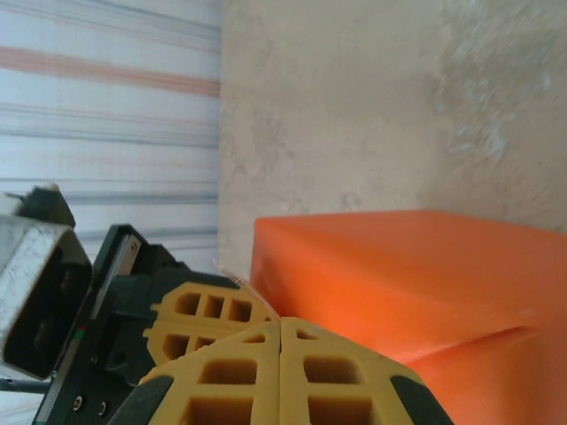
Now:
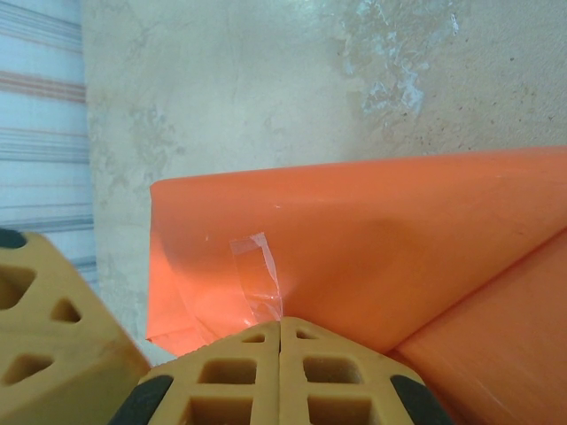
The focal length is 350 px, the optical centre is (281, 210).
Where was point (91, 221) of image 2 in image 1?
[216, 197]
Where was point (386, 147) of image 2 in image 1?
[465, 186]
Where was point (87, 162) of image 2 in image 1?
[217, 148]
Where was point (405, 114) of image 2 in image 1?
[486, 159]
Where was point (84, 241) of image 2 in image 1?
[210, 213]
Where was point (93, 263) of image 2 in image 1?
[214, 232]
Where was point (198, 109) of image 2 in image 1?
[307, 120]
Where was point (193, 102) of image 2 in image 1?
[304, 113]
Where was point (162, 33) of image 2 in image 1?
[284, 47]
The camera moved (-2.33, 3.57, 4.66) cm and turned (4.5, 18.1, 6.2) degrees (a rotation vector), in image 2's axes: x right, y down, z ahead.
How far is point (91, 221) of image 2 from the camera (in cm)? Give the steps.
Match in image 1: (216, 197)
Lens distortion: small
Without the rotation = (216, 197) rotated by (-4.5, -18.1, -6.2) degrees = (90, 239)
Shift in y = 239 - 221 = 18 px
Pixels from centre = 239 - 210 = 29 px
Depth = (focal length * move down - pixels from centre * move ahead) / shift = (350 * 3.57 - 29 * 4.66) / 18 = (1249.5 - 135.14) / 18 = 1114.36 / 18 = 61.9 cm
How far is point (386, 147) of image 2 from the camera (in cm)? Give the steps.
Match in image 1: (465, 186)
Lens distortion: small
Without the rotation = (465, 186) rotated by (-4.5, -18.1, -6.2) degrees = (338, 203)
Shift in y = 203 - 147 = 56 px
Pixels from centre = 203 - 210 = -7 px
Depth = (focal length * move down - pixels from centre * move ahead) / shift = (350 * 3.57 - (-7) * 4.66) / 56 = (1249.5 - (-32.62)) / 56 = 1282.12 / 56 = 22.9 cm
